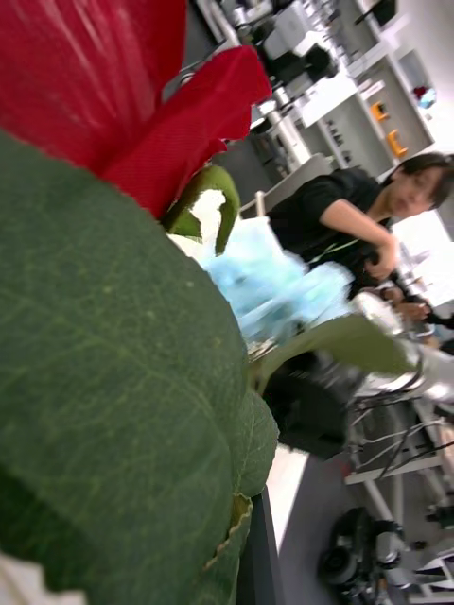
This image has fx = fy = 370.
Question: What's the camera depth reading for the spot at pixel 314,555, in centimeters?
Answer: 202 centimetres

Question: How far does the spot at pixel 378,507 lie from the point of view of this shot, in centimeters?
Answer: 267 centimetres

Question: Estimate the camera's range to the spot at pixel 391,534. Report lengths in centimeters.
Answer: 216 centimetres

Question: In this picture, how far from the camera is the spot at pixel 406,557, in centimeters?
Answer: 206 centimetres

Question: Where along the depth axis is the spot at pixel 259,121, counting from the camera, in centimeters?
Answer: 205 centimetres

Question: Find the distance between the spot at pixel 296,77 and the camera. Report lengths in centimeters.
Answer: 201 centimetres

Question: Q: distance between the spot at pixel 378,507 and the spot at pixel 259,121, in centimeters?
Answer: 274 centimetres

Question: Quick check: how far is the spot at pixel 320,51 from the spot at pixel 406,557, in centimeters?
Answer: 278 centimetres

